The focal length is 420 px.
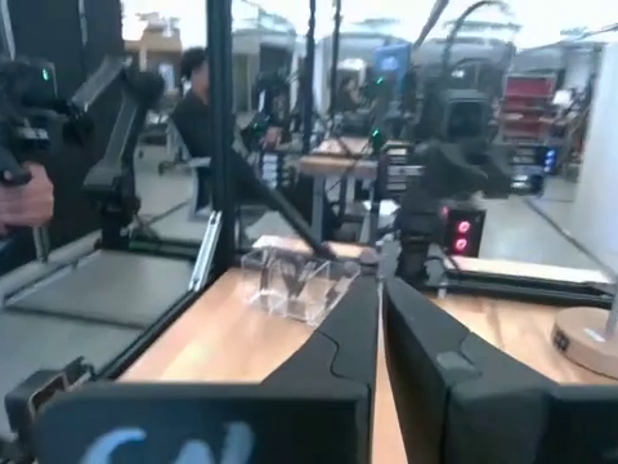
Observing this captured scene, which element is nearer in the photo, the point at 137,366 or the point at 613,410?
the point at 613,410

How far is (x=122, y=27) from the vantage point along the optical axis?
3.194 m

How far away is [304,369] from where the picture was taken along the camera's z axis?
0.062m

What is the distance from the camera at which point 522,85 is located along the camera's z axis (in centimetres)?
416.4

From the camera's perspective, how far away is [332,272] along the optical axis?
628 mm

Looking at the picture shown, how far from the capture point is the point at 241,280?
2.515 feet

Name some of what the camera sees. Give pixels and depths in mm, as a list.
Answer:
- cup [295,280]: 625 mm

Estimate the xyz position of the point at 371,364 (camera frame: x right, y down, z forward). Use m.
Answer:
(0.010, 0.020, 0.063)

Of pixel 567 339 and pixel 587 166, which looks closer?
pixel 587 166

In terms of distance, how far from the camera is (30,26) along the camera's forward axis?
7.933 feet

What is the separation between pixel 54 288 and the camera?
2.341m

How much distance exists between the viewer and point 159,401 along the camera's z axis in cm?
3.5

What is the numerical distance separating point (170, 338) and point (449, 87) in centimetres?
49.3

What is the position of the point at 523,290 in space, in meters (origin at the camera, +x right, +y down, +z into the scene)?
(0.380, 0.104, 0.720)

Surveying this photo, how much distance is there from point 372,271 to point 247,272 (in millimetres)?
230

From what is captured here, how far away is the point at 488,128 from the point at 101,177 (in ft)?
2.190

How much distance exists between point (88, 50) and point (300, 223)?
9.453 ft

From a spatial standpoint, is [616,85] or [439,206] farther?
[439,206]
